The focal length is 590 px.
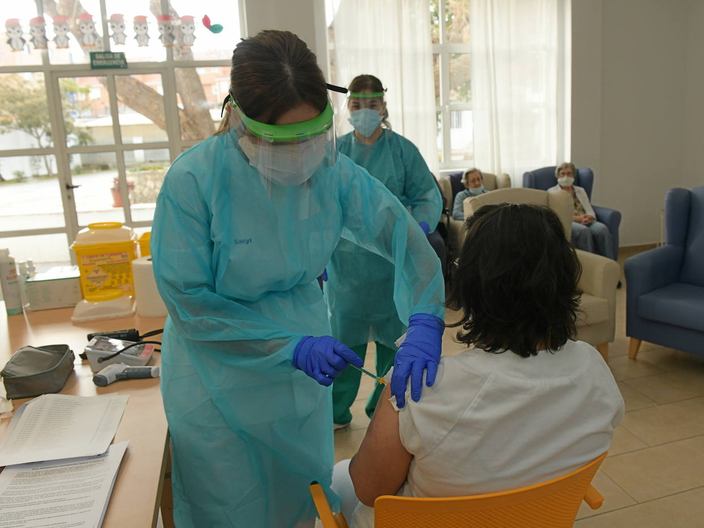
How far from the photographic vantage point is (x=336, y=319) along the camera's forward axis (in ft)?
8.18

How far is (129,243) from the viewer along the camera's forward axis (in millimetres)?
2096

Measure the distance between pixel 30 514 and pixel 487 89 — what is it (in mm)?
5248

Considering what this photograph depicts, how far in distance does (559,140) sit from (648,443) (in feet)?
12.9

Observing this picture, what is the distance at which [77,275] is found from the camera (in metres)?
2.15

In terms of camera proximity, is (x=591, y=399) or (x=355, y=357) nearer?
(x=591, y=399)

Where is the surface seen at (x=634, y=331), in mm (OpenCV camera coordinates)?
(1555, 373, 3232)

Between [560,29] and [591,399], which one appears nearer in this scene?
[591,399]

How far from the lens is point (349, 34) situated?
5.11 metres

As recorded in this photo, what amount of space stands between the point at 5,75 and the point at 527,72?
14.5 ft

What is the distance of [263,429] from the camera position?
4.13 feet

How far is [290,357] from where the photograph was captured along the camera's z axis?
116 centimetres

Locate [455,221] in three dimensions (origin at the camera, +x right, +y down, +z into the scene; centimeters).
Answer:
(86, -35, 494)

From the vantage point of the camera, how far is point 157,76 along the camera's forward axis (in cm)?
481

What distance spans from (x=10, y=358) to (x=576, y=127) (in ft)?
17.5

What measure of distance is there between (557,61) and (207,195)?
5276 mm

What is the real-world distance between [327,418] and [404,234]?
0.48 metres

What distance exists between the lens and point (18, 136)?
469 centimetres

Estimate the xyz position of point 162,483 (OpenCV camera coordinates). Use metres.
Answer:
(-0.35, 0.40, 1.10)

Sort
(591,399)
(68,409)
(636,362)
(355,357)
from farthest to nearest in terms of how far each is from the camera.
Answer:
(636,362) > (68,409) > (355,357) > (591,399)

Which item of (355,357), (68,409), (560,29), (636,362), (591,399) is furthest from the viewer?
(560,29)

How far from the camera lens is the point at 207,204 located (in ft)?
3.92
